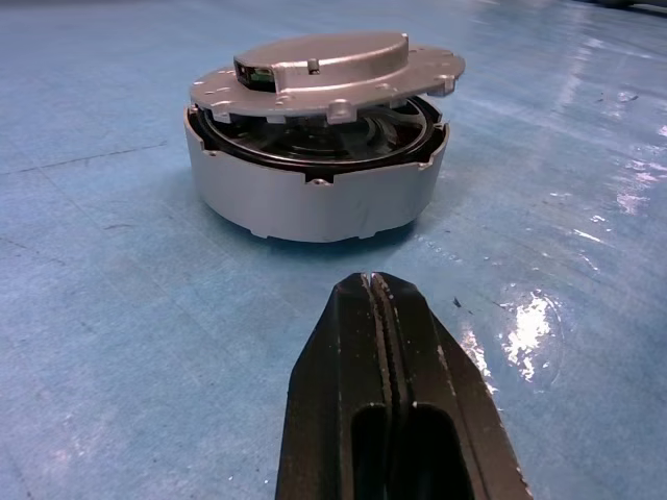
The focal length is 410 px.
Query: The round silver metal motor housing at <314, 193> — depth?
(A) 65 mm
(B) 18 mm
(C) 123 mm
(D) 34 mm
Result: C
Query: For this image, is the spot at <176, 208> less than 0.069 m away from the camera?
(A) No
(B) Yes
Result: A
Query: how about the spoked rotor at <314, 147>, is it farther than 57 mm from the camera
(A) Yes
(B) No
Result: A
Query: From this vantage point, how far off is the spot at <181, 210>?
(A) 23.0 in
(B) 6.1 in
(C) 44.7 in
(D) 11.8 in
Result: B
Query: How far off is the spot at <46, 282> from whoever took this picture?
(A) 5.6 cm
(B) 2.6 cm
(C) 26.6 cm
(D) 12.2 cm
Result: D
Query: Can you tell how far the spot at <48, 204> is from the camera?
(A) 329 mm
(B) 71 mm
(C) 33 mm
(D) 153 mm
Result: D
